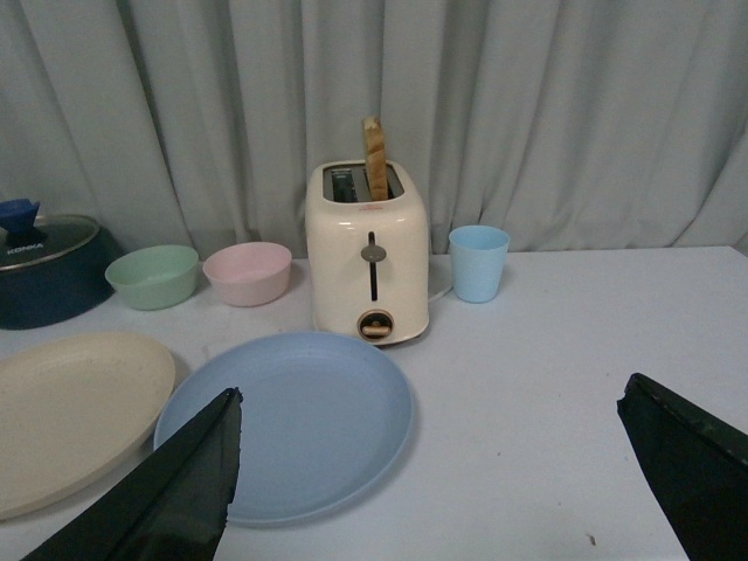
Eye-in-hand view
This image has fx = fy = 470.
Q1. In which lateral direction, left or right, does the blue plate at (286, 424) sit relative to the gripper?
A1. left

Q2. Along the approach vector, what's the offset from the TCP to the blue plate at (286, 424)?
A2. around 23.6 centimetres

